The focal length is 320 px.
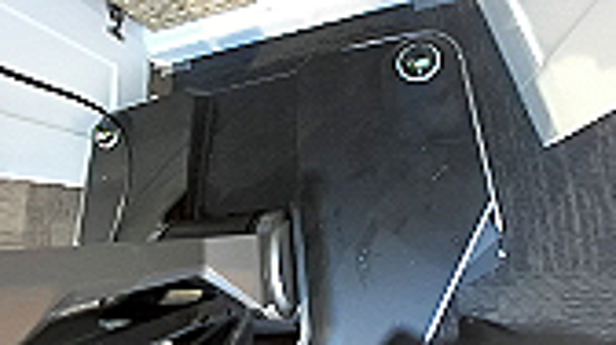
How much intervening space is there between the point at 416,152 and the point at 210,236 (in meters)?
0.28

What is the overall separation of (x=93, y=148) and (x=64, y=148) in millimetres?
76

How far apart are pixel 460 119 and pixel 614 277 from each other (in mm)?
434

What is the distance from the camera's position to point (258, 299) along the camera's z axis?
32.0 centimetres

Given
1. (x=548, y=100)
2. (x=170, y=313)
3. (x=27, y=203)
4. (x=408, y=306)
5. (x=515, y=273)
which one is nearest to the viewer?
(x=170, y=313)

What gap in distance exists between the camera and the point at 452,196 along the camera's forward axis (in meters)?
0.39

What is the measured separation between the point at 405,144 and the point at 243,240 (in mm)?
241

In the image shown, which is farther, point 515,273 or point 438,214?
point 515,273

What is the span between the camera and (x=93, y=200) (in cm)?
57.1

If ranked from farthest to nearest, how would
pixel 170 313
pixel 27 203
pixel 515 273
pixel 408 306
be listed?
pixel 27 203, pixel 515 273, pixel 408 306, pixel 170 313

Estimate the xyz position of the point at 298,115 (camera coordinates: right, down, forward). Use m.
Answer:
(-0.001, -0.090, 0.480)

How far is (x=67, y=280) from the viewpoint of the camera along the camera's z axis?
163 mm

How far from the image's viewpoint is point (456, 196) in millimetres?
385

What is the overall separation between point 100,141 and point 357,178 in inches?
18.89

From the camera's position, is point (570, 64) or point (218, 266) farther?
point (570, 64)

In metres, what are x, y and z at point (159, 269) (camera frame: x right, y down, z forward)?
(-0.098, 0.066, 0.223)

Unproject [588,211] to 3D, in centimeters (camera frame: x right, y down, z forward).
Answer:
(51.4, 6.3, 56.4)

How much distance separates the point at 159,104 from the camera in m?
0.58

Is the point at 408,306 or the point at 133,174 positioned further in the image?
the point at 133,174

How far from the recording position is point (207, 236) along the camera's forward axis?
1.239 ft

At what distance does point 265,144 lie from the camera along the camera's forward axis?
522 mm

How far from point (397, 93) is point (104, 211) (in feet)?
1.70

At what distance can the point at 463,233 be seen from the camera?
0.37 meters
